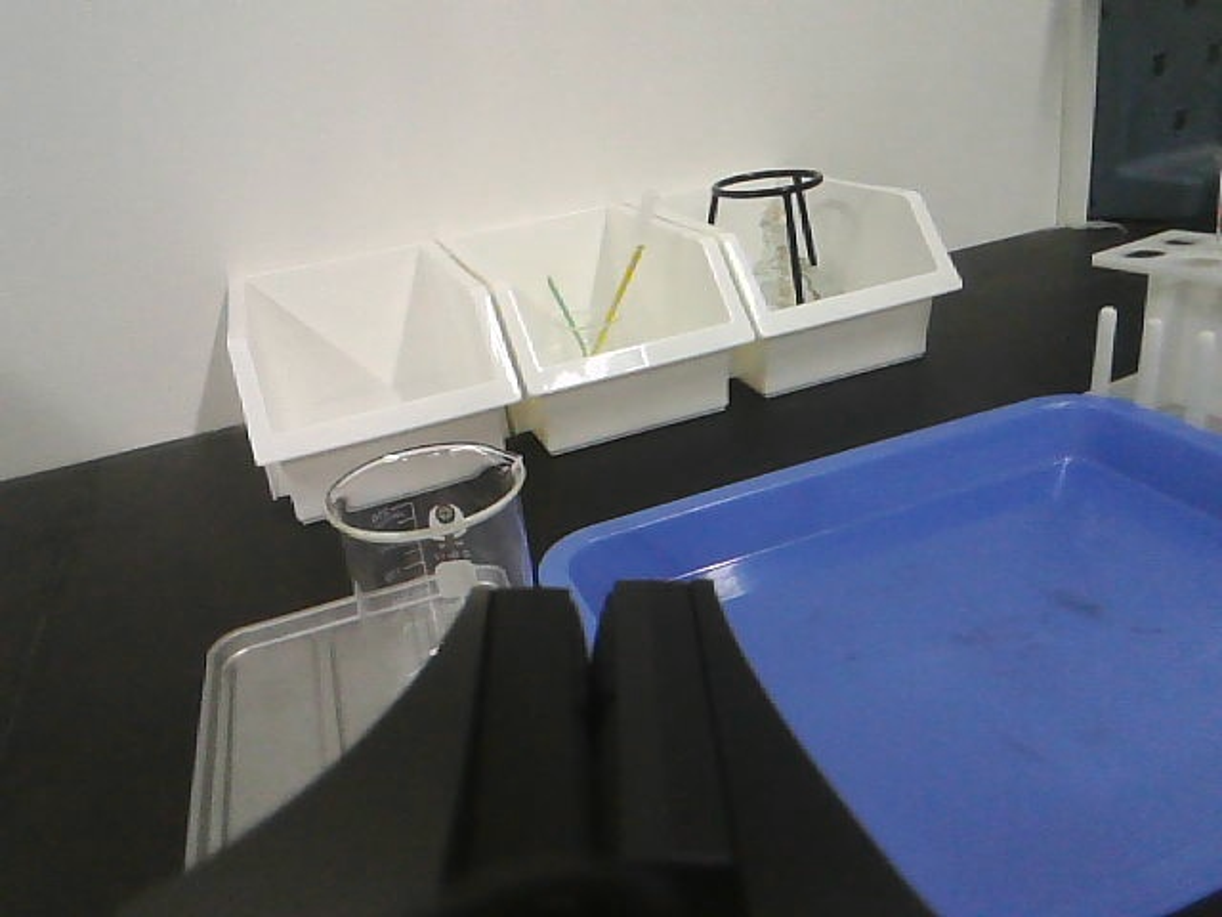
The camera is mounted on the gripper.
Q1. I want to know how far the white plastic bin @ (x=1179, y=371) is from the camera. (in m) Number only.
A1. 0.498

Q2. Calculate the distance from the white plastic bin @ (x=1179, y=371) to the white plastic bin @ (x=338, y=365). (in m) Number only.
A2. 0.561

